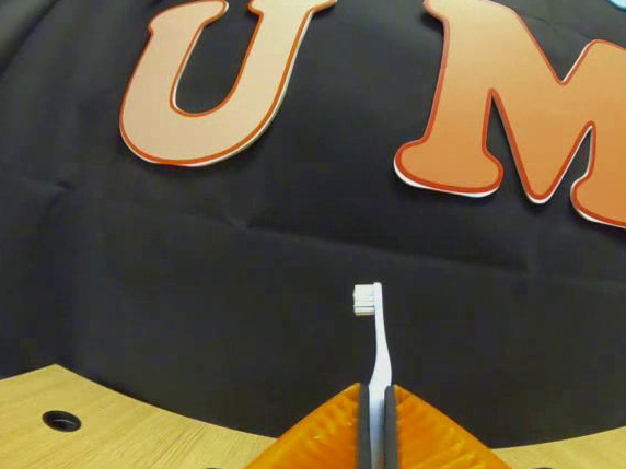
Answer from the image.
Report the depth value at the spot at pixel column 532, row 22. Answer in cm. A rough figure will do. About 35 cm.
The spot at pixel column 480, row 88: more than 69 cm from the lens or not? Nope.
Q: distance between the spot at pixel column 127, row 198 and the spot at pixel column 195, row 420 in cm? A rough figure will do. roughly 36 cm
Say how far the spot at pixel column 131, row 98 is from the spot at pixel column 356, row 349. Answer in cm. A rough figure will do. About 51 cm.
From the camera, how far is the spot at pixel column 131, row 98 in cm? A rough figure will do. Looks like 45 cm.
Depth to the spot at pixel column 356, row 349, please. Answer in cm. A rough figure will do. It's roughly 38 cm from the lens.
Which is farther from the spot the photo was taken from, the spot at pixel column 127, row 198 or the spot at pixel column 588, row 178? Looks like the spot at pixel column 127, row 198.
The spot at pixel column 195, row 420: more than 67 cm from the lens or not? Nope.
